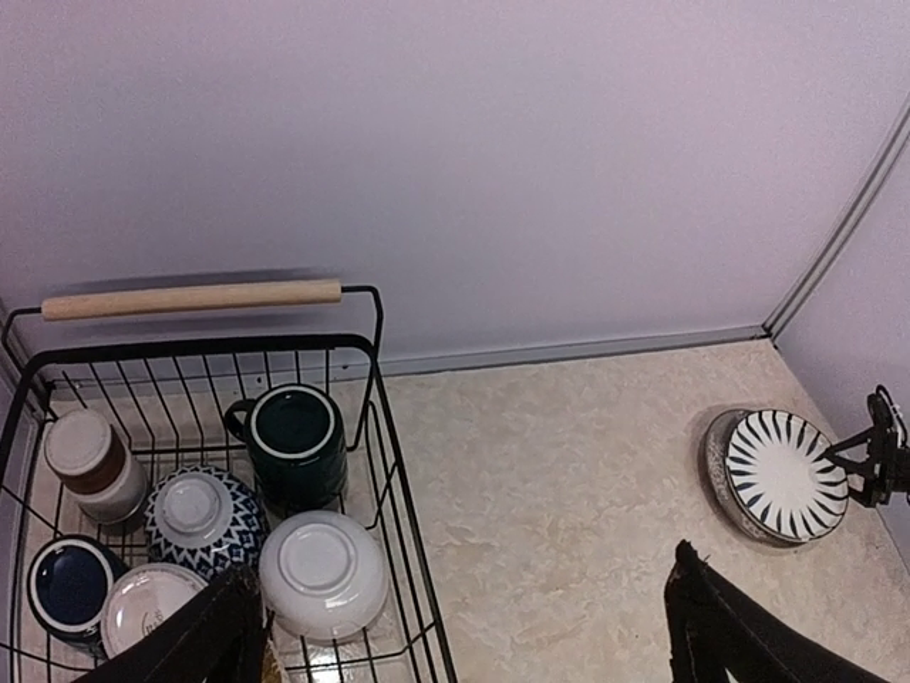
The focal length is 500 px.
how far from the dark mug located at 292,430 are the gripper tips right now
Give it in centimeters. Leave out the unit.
31.7
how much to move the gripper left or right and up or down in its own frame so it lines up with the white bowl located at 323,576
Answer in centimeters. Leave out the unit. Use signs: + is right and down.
[-10.0, 21.8]
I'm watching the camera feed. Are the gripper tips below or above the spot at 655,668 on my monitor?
above
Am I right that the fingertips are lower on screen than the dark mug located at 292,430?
yes
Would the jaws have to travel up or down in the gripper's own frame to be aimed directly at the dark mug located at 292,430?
down
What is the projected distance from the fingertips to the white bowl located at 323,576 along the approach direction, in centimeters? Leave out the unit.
16.6
